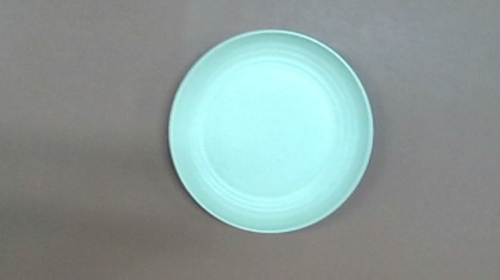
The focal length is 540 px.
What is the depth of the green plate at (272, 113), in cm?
60.1
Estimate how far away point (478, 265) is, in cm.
64.0
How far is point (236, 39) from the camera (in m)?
0.58
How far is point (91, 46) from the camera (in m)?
0.59
